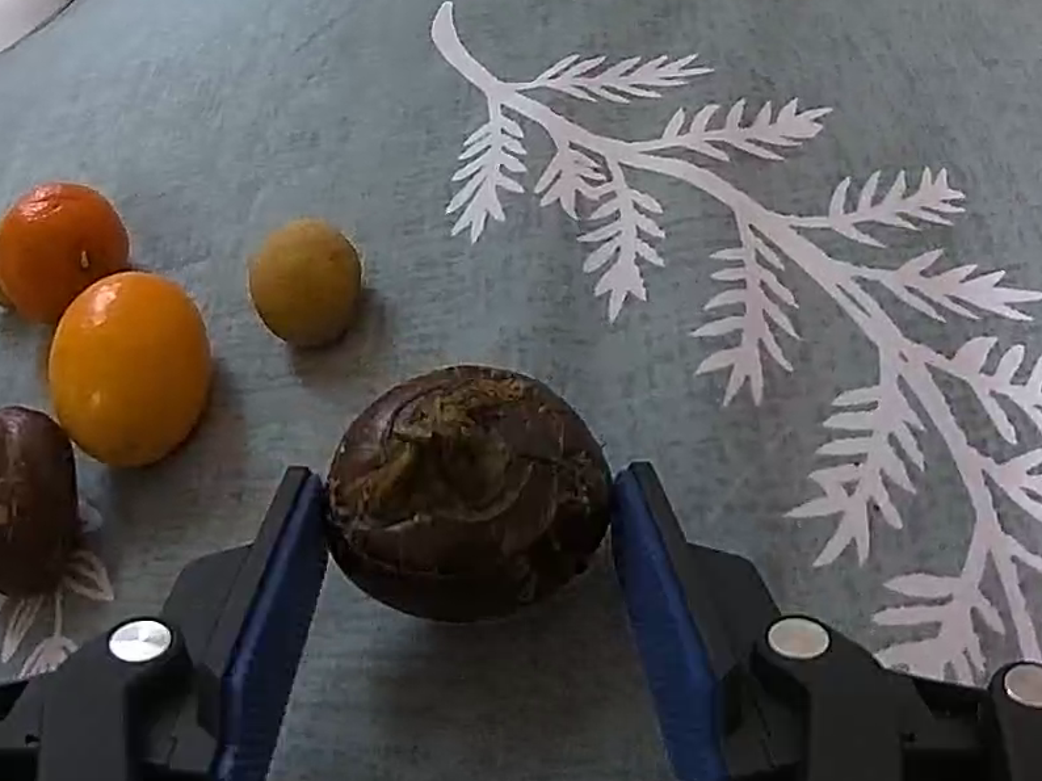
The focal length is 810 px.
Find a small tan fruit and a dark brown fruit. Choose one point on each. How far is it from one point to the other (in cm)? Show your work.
Small tan fruit: at (305, 269), depth ≈ 17.1 cm
Dark brown fruit: at (465, 482), depth ≈ 10.8 cm
Difference across the image ≈ 4.6 cm
Depth difference = 17.1 - 10.8 = 6.3 cm
Distance = √(difference across the image² + depth difference²) = √(4.6² + 6.3²) = 7.8 cm
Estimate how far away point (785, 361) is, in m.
0.144
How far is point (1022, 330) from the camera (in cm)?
13.1
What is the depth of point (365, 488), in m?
0.111
